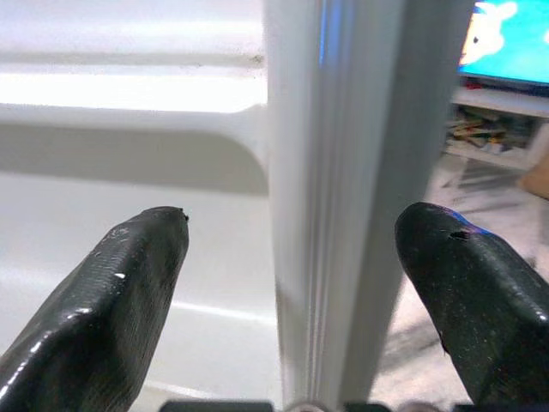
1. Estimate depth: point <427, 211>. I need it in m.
Around 0.093 m.
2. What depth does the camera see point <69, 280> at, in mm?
Around 65 mm.
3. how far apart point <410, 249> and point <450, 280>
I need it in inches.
Around 0.8 in.
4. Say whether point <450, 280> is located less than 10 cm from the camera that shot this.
Yes.
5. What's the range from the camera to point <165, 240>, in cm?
Around 8.3 cm.
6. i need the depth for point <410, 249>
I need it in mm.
Around 96 mm.
